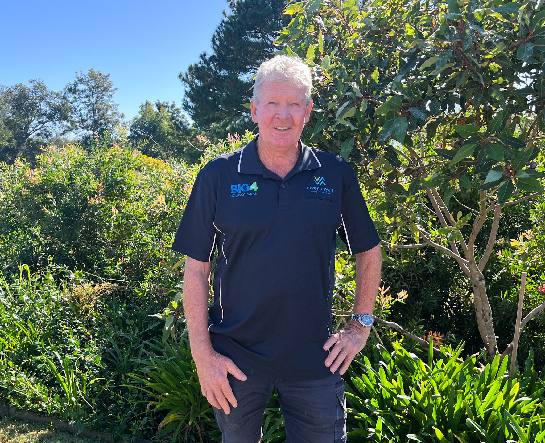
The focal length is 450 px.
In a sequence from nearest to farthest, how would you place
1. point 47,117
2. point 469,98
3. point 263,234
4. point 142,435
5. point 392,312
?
point 263,234
point 469,98
point 142,435
point 392,312
point 47,117

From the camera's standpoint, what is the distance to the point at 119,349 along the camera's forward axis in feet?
13.2

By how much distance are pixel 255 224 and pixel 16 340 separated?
3488 mm

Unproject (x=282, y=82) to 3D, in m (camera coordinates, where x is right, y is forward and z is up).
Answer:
(0.04, 1.95, 0.60)

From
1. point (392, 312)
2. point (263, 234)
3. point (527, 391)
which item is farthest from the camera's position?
point (392, 312)

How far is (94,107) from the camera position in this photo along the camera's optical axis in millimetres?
60594

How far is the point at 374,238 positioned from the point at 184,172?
3.14 m

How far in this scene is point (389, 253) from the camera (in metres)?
3.99

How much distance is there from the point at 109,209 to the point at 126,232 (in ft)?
1.22

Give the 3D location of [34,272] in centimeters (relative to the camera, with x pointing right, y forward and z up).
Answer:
(-331, 627, -71)

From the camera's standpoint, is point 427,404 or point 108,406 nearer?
point 427,404

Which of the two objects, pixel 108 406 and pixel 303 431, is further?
pixel 108 406

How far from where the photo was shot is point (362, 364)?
3.19 m

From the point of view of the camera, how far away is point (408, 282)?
4281 millimetres

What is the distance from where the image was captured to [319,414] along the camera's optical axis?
6.36 ft

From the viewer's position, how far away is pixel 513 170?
201cm

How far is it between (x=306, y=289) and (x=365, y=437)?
1305 mm

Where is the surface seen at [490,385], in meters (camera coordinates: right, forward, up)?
(1.25, 2.59, -0.94)

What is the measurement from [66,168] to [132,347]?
10.3 ft

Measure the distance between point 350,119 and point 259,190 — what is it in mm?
795

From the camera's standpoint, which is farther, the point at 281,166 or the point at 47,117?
the point at 47,117

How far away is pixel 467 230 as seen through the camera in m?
4.40

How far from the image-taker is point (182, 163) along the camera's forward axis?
16.5 feet
